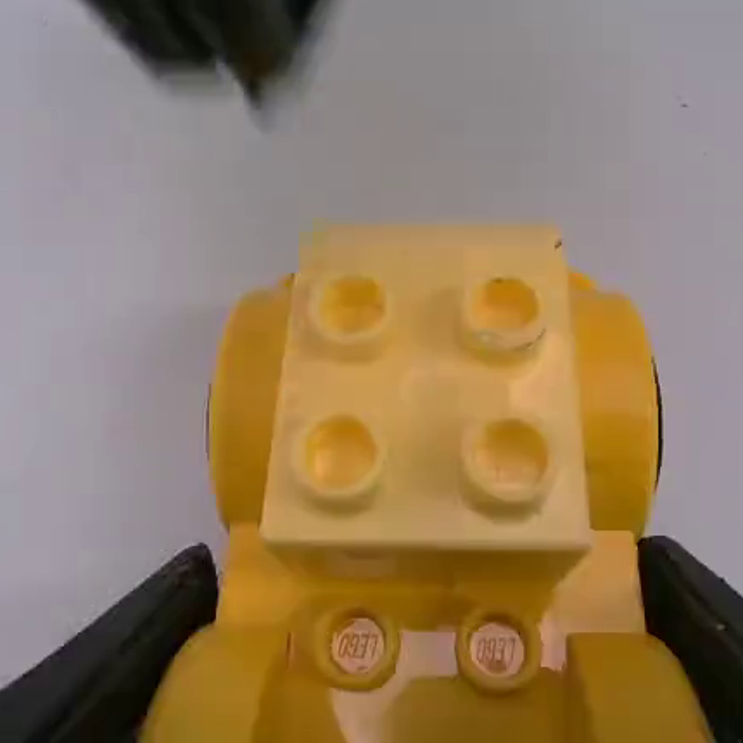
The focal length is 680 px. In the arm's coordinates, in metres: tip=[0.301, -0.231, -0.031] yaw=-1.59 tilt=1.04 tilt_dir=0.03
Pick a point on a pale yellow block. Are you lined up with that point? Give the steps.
Pale yellow block: pixel (427, 493)
Where the gripper would land if it went straight down: (427, 579)
Offset right in the image ~ 0.003 m
Offset up in the image ~ 0.001 m
Image right, in the arm's axes = (cos(yaw), sin(yaw)) = (cos(-1.59), sin(-1.59)) = (-0.019, -1.000)
Image up, in the arm's axes = (-sin(yaw), cos(yaw)) = (1.000, -0.019)
Move = offset right * image right + offset up * image up = 0.003 * (-0.019, -1.000) + 0.001 * (1.000, -0.019) = (0.001, -0.003) m
New position = tip + move = (0.301, -0.231) + (0.001, -0.003) = (0.302, -0.234) m
Length of the move = sqrt(0.001**2 + (-0.003)**2) = 0.003 m
Lined up (within 0.02 m)? 0.003 < 0.02, so yes
